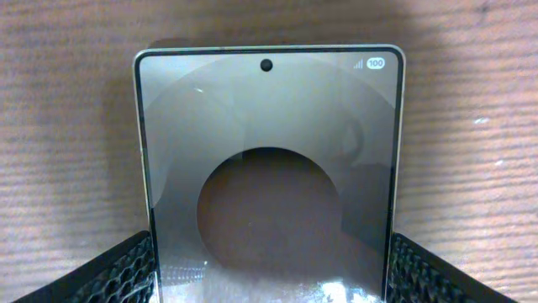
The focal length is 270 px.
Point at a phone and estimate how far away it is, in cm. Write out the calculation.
Position in the image: (270, 120)
Edges: (145, 175), (397, 173)
Size in pixels = sqrt((397 - 145)^2 + (175 - 173)^2) = 252 px
Physical size: about 7.7 cm
Depth = focal length * physical size / size in pixels = 270 * 7.7 / 252 = 8.2 cm
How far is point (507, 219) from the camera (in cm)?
10.2
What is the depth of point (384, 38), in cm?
8.8
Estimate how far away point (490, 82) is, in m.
0.092
